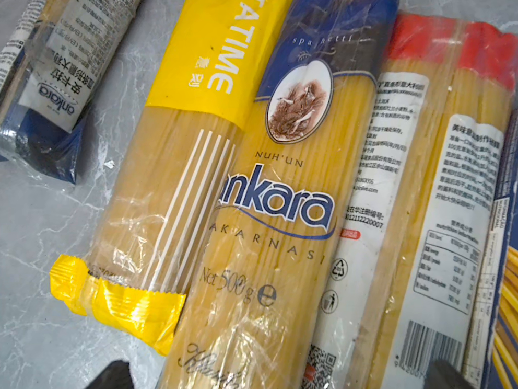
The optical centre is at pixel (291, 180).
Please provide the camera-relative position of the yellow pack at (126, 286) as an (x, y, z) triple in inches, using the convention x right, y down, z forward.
(-3.2, 2.1, 7.1)
